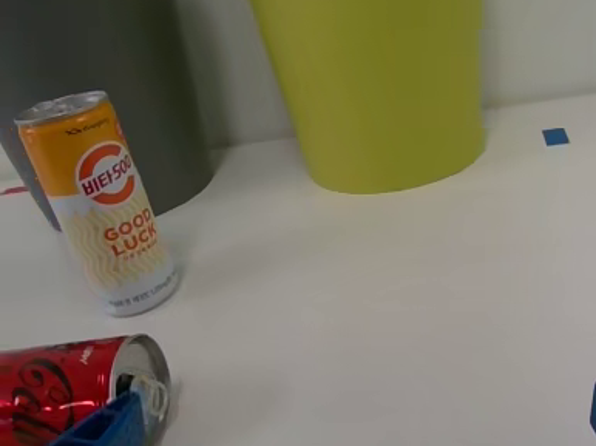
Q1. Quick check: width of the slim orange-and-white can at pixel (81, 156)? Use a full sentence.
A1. The slim orange-and-white can at pixel (81, 156) measures 5.1 cm across.

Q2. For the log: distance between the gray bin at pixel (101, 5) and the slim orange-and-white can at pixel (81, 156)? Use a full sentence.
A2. A straight line from the gray bin at pixel (101, 5) to the slim orange-and-white can at pixel (81, 156) would be 16.6 cm long.

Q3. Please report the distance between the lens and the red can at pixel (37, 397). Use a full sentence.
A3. From the lens, the red can at pixel (37, 397) is about 25.4 cm away.

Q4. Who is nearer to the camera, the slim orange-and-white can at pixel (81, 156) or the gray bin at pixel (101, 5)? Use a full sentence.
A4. Comparing how far the slim orange-and-white can at pixel (81, 156) and the gray bin at pixel (101, 5) are from the camera, the nearer is the slim orange-and-white can.

